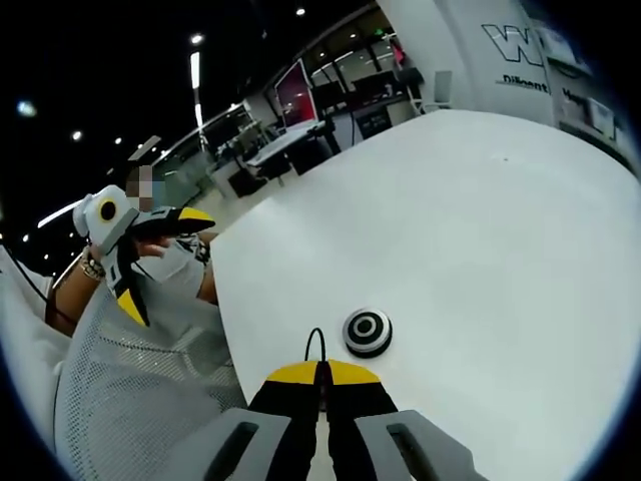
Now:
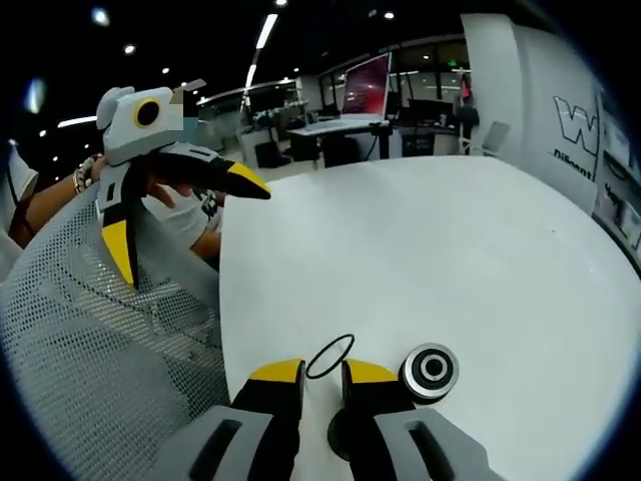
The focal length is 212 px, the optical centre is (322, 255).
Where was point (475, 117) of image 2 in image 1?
[417, 75]
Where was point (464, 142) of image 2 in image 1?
[416, 103]
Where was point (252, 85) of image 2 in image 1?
[205, 123]
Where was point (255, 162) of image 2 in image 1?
[234, 194]
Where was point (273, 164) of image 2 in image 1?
[252, 190]
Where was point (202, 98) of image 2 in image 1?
[163, 152]
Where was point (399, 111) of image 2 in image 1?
[344, 99]
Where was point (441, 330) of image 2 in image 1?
[381, 290]
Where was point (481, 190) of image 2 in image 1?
[424, 150]
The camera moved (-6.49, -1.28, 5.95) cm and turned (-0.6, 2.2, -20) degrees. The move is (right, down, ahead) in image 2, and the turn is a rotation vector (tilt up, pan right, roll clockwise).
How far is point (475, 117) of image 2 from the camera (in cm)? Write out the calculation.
Same point in image 1: (417, 75)
Lens distortion: too large to triangulate
Estimated depth ≈ 141.6 cm
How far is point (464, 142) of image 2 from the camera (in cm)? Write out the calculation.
Same point in image 1: (416, 103)
Lens distortion: too large to triangulate
Estimated depth ≈ 163.7 cm
